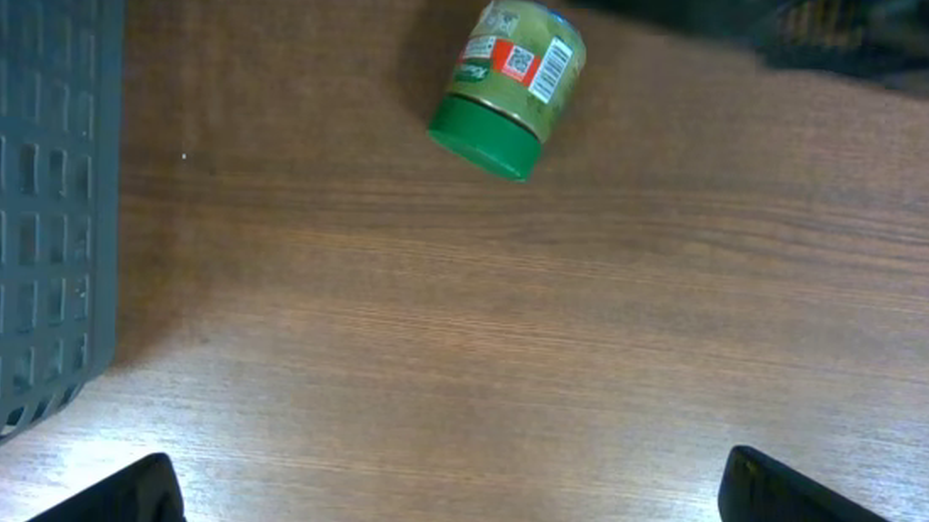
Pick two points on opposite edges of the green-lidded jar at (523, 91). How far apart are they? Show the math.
True size ≈ 6.6 cm
Endpoints: (458, 59), (562, 111)
Apparent size = √((562 - 458)² + (111 - 59)²) = 116 px
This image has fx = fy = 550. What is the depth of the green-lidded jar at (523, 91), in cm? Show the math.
Depth = focal length × true size / apparent size = 550 × 6.6 / 116 = 31.3 cm
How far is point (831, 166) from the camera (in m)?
0.35
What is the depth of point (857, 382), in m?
0.36
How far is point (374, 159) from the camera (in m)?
0.37
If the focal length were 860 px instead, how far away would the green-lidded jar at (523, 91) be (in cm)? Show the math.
Depth = focal length × true size / apparent size = 860 × 6.6 / 116 = 48.9 cm
